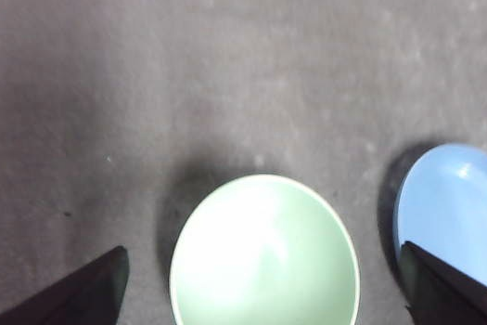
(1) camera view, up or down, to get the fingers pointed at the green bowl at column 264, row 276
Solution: down
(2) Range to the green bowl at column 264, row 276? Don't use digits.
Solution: thirty-three centimetres
